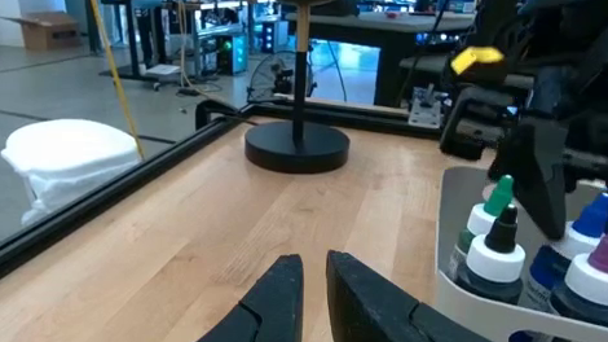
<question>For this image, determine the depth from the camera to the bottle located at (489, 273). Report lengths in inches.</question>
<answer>Approximately 9.1 in.</answer>
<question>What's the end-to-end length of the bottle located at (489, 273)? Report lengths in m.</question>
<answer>Approximately 0.052 m.</answer>
